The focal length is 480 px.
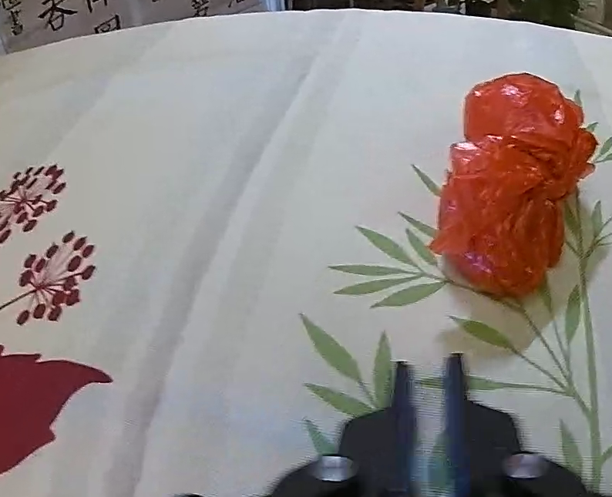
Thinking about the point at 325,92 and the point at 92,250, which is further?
the point at 325,92

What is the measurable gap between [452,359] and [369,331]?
2.6 cm

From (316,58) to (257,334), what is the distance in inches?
6.87

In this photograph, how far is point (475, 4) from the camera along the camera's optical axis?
3.974 ft

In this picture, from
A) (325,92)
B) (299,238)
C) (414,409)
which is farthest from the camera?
(325,92)

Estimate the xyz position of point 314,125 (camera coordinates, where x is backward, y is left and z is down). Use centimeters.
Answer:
(-21.0, -0.3, -5.5)

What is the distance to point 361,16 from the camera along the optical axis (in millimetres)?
291

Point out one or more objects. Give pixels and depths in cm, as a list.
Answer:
- crumpled red plastic bag (514, 185): 12.5 cm
- floral tablecloth (190, 173): 19.7 cm

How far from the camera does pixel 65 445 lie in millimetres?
125

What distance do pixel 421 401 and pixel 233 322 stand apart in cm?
6.2

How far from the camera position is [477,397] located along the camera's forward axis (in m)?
0.119

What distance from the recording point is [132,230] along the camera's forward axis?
180 millimetres

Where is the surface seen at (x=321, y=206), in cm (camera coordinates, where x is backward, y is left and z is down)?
(-17.5, -0.6, -1.5)

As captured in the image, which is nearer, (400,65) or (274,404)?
(274,404)

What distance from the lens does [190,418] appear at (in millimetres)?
127

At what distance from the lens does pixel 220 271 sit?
16.1 centimetres

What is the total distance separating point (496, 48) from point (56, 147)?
0.851 feet

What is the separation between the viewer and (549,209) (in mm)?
133
